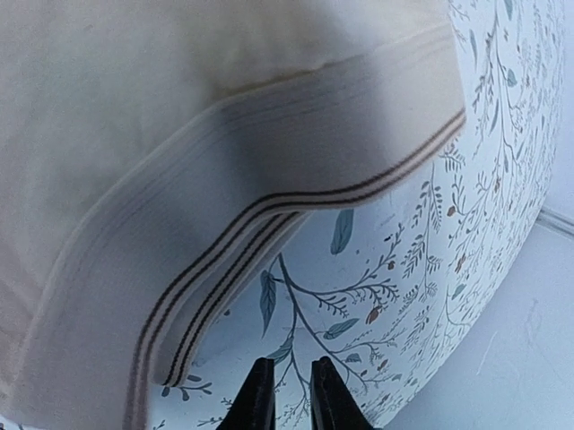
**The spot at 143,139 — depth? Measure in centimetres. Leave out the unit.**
5.8

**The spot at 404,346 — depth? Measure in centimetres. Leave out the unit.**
21.9

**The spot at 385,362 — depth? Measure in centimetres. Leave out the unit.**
20.9

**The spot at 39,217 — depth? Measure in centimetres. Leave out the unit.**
5.3

